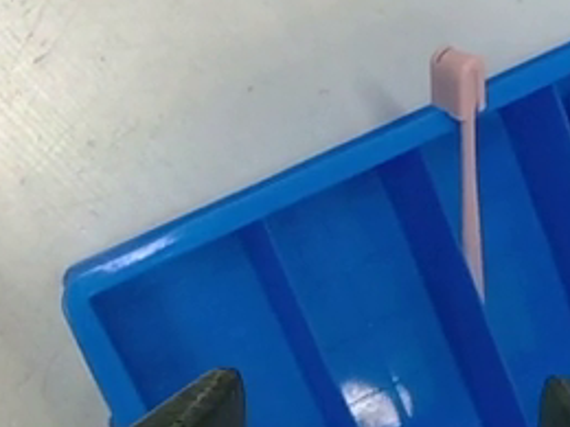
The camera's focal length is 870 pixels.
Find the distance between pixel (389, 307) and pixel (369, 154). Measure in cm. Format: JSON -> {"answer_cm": 12}
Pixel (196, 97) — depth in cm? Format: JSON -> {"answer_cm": 44}
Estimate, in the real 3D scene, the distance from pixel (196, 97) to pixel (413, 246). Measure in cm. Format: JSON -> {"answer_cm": 14}
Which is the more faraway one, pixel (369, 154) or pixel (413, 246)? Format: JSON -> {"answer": "pixel (413, 246)"}
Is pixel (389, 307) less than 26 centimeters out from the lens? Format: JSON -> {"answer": false}
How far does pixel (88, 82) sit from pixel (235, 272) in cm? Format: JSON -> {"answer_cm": 11}
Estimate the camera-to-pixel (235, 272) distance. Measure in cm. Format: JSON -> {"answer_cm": 44}
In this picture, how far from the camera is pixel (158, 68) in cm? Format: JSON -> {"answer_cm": 43}
